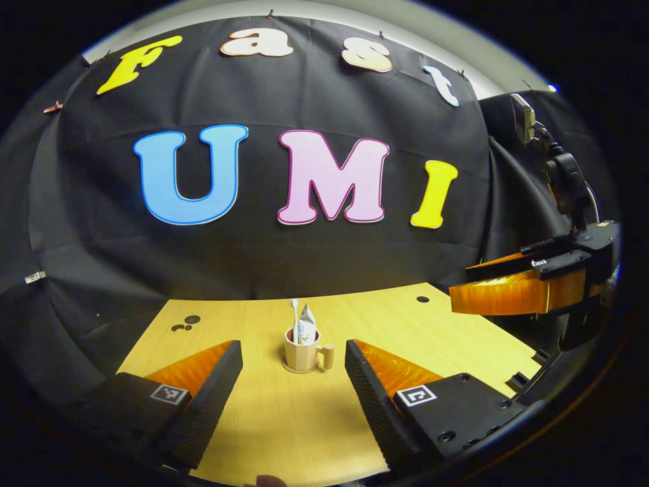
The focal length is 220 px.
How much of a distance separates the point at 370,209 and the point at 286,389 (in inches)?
25.00

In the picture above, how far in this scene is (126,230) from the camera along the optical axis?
455 millimetres

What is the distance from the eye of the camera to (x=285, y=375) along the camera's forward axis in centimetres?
40.6

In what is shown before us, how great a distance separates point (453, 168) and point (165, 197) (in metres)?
1.07

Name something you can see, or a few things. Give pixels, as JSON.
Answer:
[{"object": "table", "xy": [269, 419]}, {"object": "metal clip", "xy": [35, 276]}]

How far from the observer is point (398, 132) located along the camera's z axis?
0.64 metres

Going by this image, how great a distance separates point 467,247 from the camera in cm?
94.1

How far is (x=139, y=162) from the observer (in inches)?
16.13

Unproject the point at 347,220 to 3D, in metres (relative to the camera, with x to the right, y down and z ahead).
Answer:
(0.077, -0.083, 0.698)

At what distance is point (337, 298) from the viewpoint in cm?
77.7

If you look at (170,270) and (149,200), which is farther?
(170,270)

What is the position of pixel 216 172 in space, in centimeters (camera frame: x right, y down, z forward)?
(-28.8, -22.4, 50.9)

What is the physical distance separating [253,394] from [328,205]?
0.61 meters

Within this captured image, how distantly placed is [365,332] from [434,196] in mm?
620

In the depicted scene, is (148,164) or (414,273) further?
(414,273)

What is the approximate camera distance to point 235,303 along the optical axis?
690mm

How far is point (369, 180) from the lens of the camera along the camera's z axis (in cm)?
66.9

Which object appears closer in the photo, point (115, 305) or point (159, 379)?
point (159, 379)
